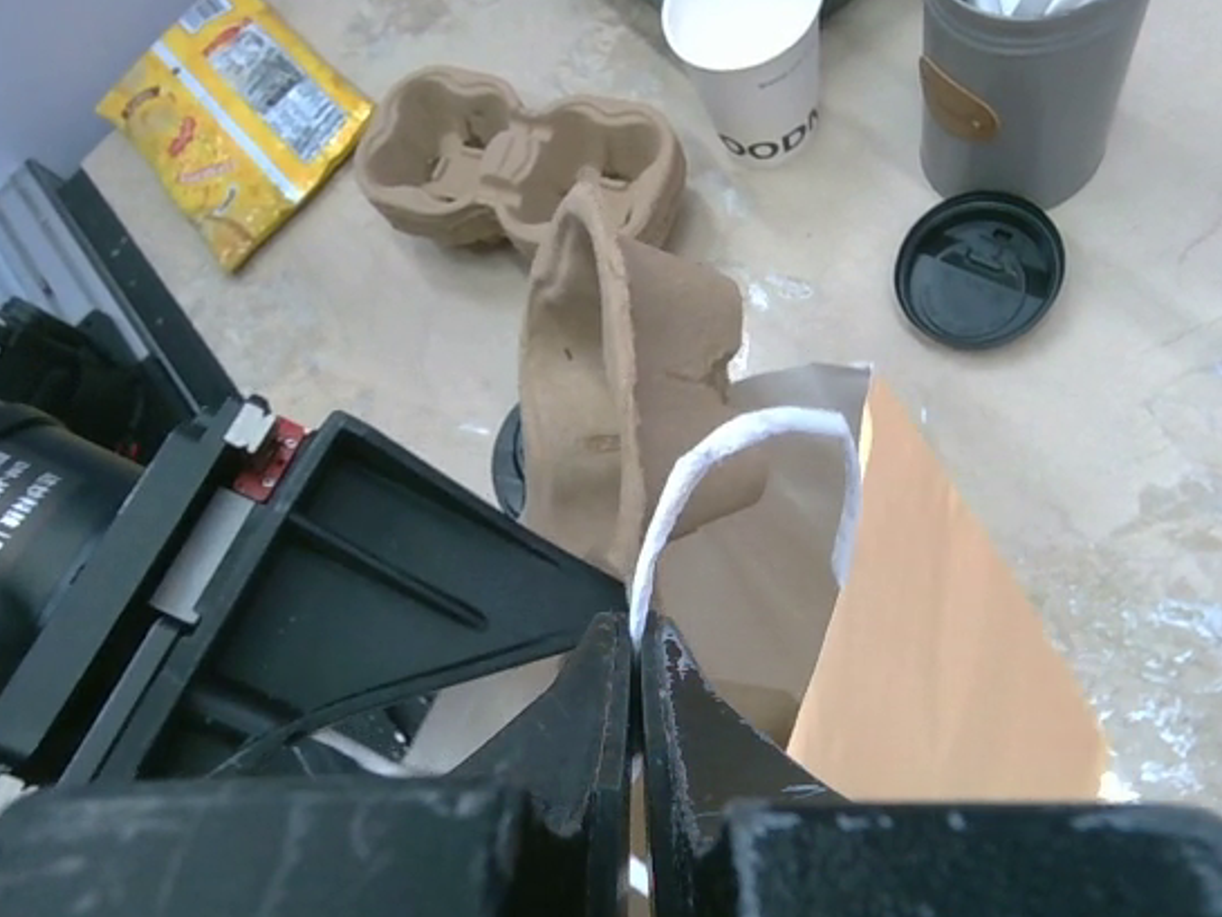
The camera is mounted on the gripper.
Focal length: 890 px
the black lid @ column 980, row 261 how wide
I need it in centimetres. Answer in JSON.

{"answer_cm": 9.2}

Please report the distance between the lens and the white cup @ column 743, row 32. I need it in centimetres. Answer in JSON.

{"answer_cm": 50.6}

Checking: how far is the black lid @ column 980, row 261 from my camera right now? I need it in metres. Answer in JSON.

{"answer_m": 0.513}

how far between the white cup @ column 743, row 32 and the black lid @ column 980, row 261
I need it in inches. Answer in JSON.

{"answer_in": 7.5}

